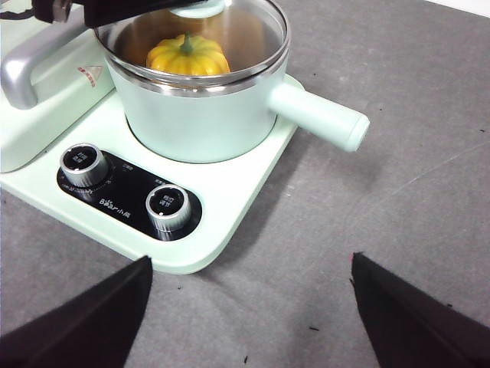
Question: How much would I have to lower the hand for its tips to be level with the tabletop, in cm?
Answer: 19.1 cm

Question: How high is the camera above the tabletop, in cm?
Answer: 30.9 cm

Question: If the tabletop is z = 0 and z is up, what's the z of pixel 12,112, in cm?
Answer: 9.0 cm

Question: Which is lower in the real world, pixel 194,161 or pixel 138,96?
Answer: Pixel 194,161

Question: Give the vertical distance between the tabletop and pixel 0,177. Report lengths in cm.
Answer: 5.6 cm

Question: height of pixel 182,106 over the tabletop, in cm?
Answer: 12.6 cm

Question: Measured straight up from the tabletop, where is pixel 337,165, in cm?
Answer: 0.0 cm

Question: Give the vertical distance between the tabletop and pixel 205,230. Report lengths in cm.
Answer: 5.6 cm

